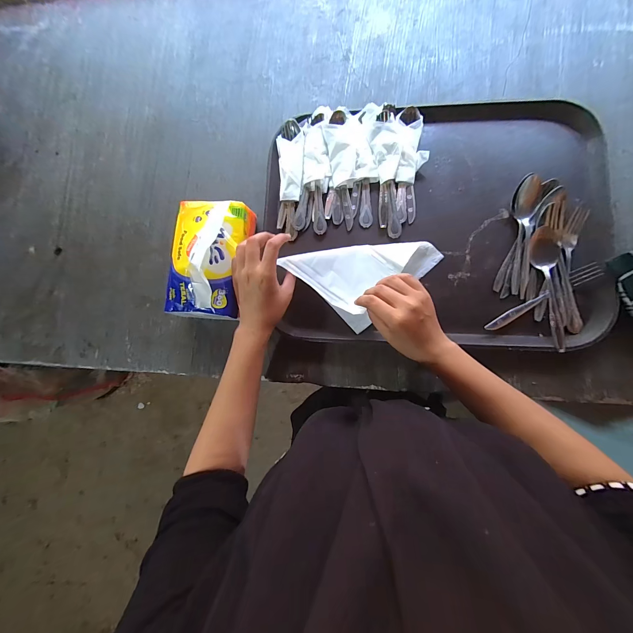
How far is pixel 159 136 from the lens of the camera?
20.91 inches

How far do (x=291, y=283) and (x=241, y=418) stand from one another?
19.8 centimetres

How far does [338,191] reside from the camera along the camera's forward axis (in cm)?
45.8

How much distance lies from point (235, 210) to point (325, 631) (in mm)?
442

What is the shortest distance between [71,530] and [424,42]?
2112 mm

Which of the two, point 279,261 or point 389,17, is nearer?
point 279,261

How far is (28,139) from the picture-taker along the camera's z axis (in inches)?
21.72

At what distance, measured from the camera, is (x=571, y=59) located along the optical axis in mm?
448

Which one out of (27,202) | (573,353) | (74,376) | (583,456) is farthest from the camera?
(74,376)

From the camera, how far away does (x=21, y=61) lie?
0.57 m

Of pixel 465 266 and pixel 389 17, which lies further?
pixel 389 17

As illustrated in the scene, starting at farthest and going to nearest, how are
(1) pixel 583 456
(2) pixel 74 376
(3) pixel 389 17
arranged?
1. (2) pixel 74 376
2. (3) pixel 389 17
3. (1) pixel 583 456

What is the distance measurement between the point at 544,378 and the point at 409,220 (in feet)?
0.98

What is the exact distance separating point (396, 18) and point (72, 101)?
61.6 centimetres

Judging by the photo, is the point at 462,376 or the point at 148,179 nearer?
the point at 462,376

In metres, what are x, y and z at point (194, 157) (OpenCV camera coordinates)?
(-0.221, -0.288, 0.523)

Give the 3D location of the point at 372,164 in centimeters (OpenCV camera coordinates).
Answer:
(8.6, -23.6, 44.6)

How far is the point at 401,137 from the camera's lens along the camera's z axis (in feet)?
1.42

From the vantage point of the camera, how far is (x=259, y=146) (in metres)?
0.51

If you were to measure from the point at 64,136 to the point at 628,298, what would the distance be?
3.172ft

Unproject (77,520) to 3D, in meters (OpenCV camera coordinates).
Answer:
(-1.106, 0.942, 1.333)

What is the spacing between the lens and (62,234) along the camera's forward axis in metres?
0.54

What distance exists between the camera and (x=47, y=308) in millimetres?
527
